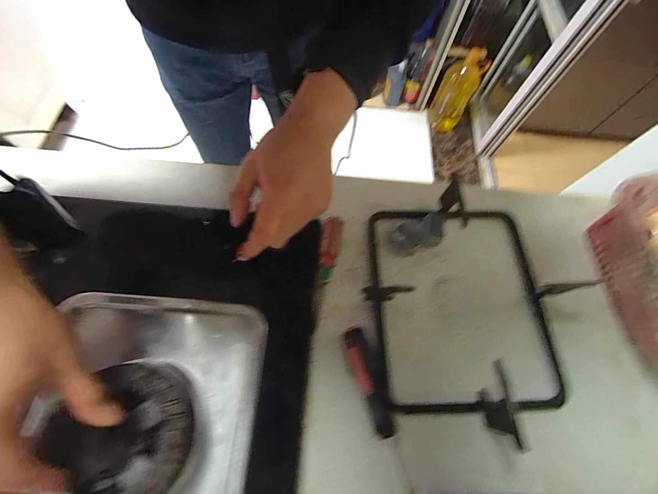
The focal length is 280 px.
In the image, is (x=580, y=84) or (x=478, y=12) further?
(x=580, y=84)

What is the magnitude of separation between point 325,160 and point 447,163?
127.7 cm

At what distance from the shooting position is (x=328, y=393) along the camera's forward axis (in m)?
0.29

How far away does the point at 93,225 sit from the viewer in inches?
19.54

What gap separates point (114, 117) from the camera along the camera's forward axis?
4.827 feet

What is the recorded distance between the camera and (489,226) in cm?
38.2

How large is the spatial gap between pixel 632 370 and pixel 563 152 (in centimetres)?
150.2

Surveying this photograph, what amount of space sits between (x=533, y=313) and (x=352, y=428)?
9.82 inches

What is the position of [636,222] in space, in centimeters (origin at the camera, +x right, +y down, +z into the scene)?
(32.6, -2.6, 30.0)

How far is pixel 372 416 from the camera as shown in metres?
0.28

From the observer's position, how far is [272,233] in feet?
0.81

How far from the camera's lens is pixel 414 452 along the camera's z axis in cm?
27.6

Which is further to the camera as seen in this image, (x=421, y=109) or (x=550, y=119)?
(x=550, y=119)

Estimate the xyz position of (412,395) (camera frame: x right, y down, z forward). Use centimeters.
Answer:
(8.7, 15.6, 29.7)

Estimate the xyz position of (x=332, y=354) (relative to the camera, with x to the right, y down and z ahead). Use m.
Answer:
(0.004, 0.117, 0.310)

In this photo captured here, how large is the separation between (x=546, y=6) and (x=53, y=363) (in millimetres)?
1610

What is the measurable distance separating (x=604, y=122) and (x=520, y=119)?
539 millimetres

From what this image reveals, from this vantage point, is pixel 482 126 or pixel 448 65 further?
pixel 482 126

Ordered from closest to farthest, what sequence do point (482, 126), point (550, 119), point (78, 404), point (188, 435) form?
point (78, 404) → point (188, 435) → point (482, 126) → point (550, 119)

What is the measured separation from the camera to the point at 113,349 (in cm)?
35.0

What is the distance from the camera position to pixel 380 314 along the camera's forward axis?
0.33 metres

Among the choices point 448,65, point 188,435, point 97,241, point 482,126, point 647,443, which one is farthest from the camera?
point 482,126

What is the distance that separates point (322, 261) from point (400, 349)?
13.3 cm
